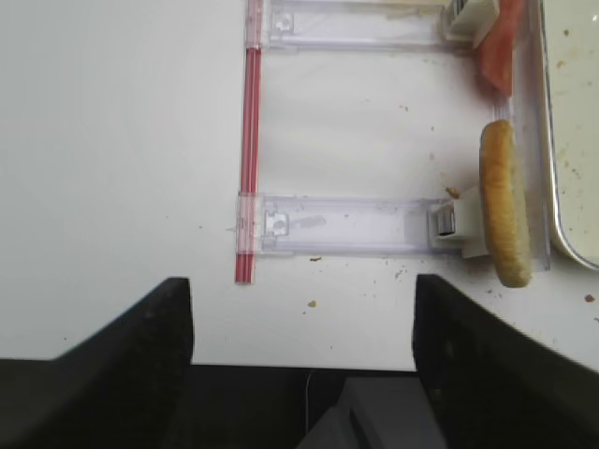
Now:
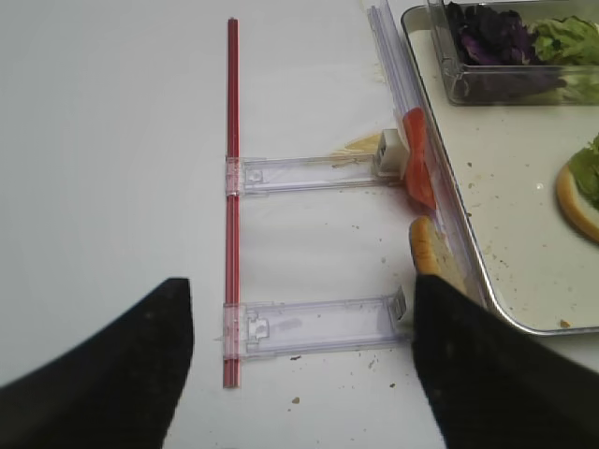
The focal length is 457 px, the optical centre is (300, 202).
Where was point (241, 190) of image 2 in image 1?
[264, 42]
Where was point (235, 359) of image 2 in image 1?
[249, 254]
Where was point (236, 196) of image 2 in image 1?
[258, 51]
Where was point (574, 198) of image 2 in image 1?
out of view
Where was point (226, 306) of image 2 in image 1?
[242, 195]
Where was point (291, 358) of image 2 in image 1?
[311, 259]
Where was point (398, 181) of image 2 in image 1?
[469, 48]
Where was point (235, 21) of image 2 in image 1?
out of view
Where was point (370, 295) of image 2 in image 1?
[409, 196]
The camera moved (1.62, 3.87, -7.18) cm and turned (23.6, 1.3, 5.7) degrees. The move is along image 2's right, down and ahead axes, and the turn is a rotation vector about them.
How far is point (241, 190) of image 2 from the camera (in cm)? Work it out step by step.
In image 1: (264, 42)
Lens distortion: small
With the camera's turn undone = (264, 42) rotated by (-23.6, -1.3, -5.7) degrees = (250, 241)
Disparity in y = 241 - 190 = 51 px
Pixels from centre = 241 - 202 = 39 px
Depth = (focal length * move down - pixels from centre * move ahead) / disparity = (457 * 3.87 - 39 * (-7.18)) / 51 = (1768.59 - (-280.02)) / 51 = 2048.61 / 51 = 40.2 cm
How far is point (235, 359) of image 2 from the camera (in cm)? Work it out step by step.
In image 1: (249, 254)
Lens distortion: small
With the camera's turn undone = (249, 254) rotated by (-23.6, -1.3, -5.7) degrees = (247, 474)
Disparity in y = 474 - 359 = 115 px
Pixels from centre = 474 - 202 = 272 px
Depth = (focal length * move down - pixels from centre * move ahead) / disparity = (457 * 3.87 - 272 * (-7.18)) / 115 = (1768.59 - (-1952.96)) / 115 = 3721.55 / 115 = 32.4 cm
